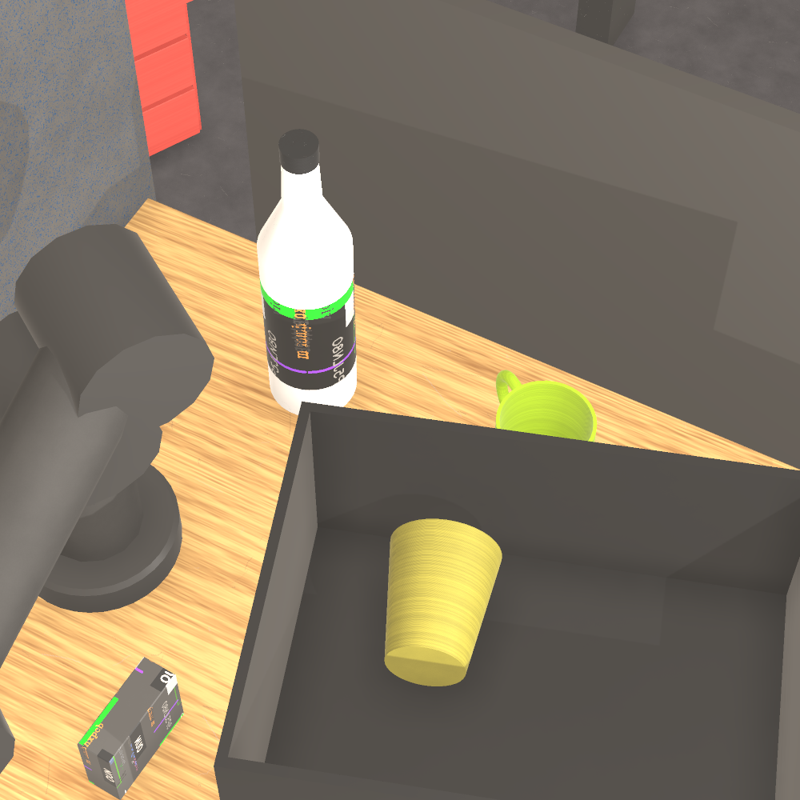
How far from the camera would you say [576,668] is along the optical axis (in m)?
1.48

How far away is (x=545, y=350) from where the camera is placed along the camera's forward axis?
6.544ft

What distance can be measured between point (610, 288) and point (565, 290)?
0.183 feet

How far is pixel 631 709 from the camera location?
145.9cm

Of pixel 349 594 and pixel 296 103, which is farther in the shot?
pixel 296 103

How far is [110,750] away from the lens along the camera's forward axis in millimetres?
1368

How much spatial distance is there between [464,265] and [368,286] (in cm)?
15.3

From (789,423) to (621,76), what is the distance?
0.44m

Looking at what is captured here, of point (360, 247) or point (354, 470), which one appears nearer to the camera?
point (354, 470)

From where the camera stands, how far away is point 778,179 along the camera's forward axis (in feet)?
5.37

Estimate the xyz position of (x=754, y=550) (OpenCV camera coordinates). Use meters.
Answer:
(0.277, 0.117, 1.470)

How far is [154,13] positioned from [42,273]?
130.4 centimetres

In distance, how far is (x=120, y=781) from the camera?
4.591 ft

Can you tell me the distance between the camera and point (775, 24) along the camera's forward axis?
300.7 centimetres

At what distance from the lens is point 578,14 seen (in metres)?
2.92

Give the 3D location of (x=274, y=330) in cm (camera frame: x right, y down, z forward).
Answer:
(-10.3, -5.6, 153.9)

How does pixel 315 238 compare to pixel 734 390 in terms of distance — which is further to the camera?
pixel 734 390
